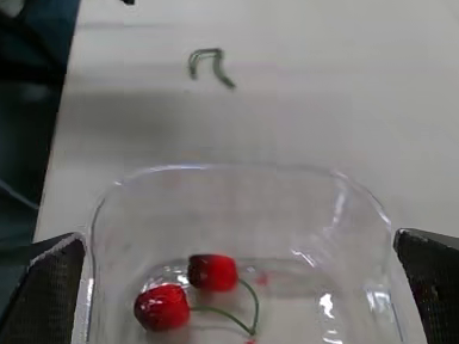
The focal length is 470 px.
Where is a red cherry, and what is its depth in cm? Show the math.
Location: (161, 308)
Opposite edges: (136, 316), (186, 302)
Apparent span = √((186 - 136)² + (316 - 302)²) = 52 px
Real span ≈ 3.0 cm
Distance = focal length × real span / apparent span = 470 × 3.0 / 52 = 27.1 cm
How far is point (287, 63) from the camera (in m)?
0.433
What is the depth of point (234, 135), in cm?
38.1
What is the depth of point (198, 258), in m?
0.289
